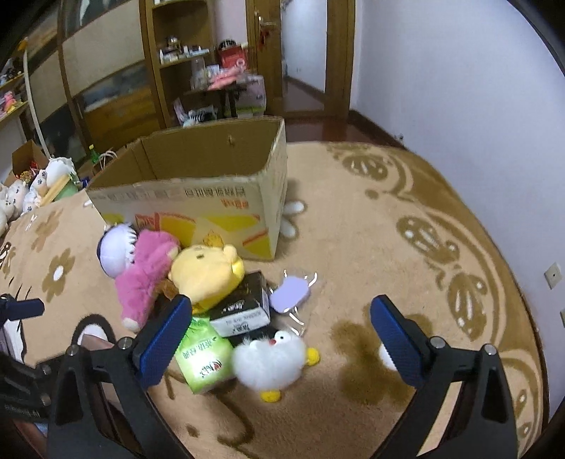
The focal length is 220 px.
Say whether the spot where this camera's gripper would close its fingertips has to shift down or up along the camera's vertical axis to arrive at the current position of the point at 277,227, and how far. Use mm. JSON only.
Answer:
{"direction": "up", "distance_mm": 45}

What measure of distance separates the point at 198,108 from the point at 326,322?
5.185ft

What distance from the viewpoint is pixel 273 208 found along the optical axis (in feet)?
0.697

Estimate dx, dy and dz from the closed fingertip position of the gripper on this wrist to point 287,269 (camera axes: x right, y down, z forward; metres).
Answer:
(0.005, 0.002, 0.109)

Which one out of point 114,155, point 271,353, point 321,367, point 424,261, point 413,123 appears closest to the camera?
point 271,353

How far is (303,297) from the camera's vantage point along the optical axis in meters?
0.202

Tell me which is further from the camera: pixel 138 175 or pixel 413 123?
pixel 413 123

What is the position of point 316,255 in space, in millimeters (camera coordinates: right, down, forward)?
(40, 24, 248)

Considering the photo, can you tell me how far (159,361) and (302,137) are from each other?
5.653 feet

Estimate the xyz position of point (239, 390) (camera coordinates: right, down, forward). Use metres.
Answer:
(-0.038, 0.141, 0.157)

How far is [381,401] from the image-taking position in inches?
5.40

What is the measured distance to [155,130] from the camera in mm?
1151

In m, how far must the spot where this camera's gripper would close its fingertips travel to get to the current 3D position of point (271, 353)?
0.051

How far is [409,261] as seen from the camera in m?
0.230

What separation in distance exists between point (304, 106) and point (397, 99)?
93.2 cm

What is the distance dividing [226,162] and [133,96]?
1354 mm

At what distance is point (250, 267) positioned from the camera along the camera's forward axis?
24.3cm

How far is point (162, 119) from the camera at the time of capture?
1085 mm

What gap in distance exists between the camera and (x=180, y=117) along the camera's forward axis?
1.182 metres

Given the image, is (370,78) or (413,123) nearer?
(413,123)

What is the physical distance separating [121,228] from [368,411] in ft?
1.069

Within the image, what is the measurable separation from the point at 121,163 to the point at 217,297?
269 millimetres

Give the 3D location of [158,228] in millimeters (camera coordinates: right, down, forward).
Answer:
(-144, -6, 226)

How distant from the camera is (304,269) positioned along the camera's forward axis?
237mm

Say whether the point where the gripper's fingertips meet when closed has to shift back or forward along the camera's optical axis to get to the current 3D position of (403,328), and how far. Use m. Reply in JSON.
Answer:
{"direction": "back", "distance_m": 0.056}

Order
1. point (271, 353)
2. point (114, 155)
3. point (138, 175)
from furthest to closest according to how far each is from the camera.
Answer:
1. point (114, 155)
2. point (138, 175)
3. point (271, 353)

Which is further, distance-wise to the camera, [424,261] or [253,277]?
[424,261]
